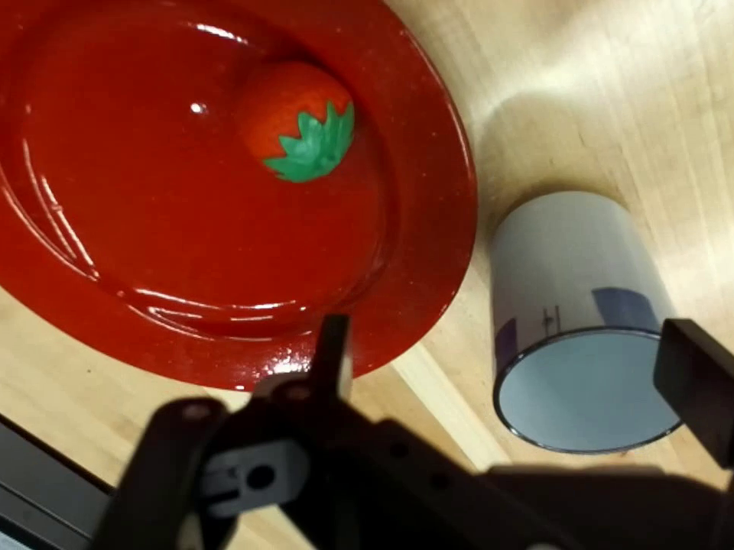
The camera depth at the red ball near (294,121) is 20.6 cm.
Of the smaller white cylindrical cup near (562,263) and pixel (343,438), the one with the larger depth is the smaller white cylindrical cup near (562,263).
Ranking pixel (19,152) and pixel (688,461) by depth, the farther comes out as pixel (688,461).
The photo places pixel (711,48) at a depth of 20.6 cm.
